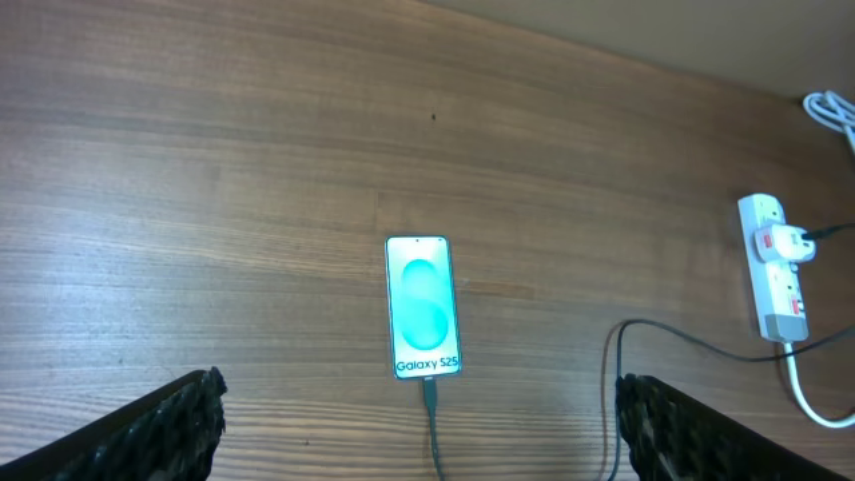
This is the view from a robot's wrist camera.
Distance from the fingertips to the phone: 14.3 inches.
